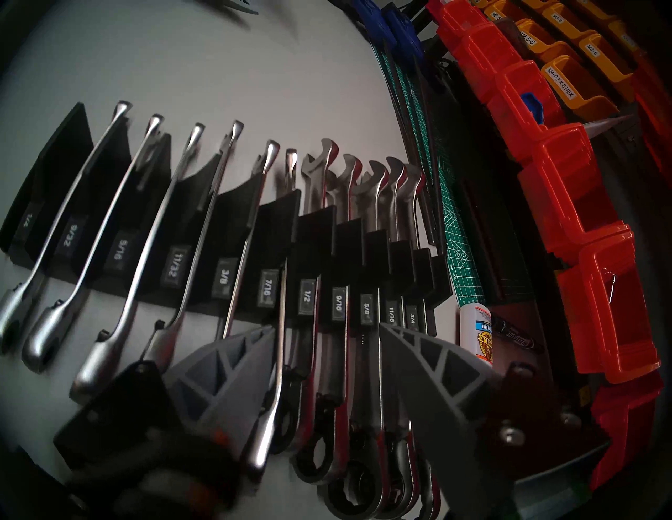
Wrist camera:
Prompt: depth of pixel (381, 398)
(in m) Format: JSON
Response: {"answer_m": 0.118}

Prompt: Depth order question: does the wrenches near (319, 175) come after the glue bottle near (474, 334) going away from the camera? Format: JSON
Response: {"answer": false}

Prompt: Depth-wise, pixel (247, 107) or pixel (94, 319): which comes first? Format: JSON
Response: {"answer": "pixel (94, 319)"}

